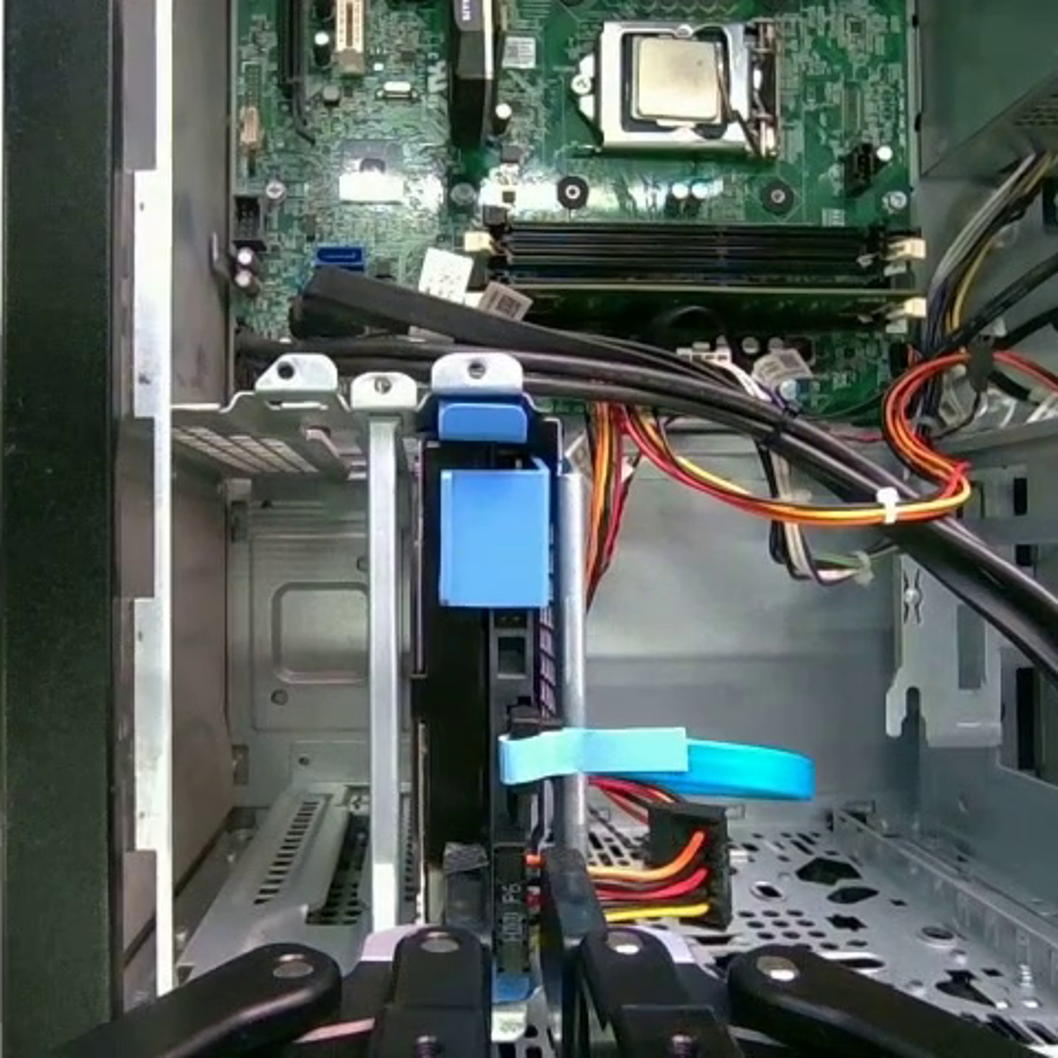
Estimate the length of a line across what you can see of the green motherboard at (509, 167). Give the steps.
Physical size ≈ 24.5 cm
Endpoints: (232, 167), (909, 167)
Size in the image = 909 - 232 = 677 px
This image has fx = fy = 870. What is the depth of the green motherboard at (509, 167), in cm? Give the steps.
Distance = focal length × physical size / size in the image = 870 × 24.5 / 677 = 31.5 cm
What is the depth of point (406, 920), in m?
0.168
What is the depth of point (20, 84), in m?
0.147
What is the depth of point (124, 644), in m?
0.151
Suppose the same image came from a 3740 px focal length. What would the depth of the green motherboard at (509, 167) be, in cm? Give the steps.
Distance = focal length × physical size / size in the image = 3740 × 24.5 / 677 = 135.3 cm
